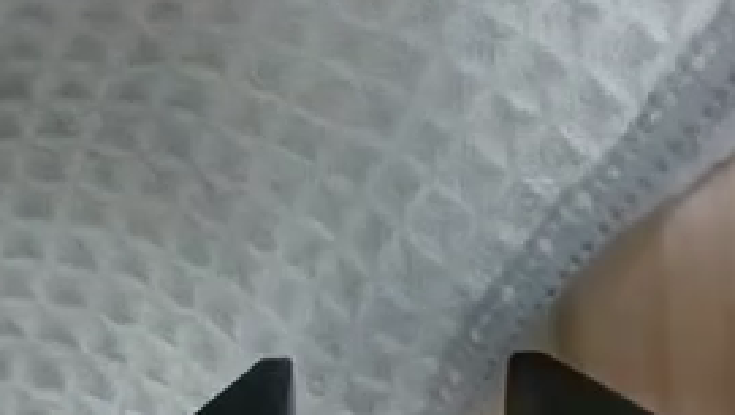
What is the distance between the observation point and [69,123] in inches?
4.96

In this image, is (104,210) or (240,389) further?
(104,210)

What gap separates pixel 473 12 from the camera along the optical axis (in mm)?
106

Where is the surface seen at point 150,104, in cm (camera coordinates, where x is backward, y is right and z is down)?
(-12.3, -3.1, -1.4)

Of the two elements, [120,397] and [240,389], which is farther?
[120,397]

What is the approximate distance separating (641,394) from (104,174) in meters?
0.08

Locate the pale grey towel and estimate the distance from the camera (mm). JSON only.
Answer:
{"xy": [199, 153], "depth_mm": 122}

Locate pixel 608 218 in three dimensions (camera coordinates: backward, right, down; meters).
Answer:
(-0.105, 0.028, 0.001)

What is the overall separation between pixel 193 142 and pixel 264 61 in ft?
0.05

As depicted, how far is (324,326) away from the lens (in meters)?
0.12

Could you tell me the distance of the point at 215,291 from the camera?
12.4 centimetres

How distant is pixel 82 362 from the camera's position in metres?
0.13

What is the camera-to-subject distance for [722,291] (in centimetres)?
10.3

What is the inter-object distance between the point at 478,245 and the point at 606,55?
0.03 metres

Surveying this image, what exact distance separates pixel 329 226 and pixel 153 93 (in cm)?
3.2

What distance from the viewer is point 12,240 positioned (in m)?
0.13

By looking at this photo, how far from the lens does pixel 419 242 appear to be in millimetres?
112
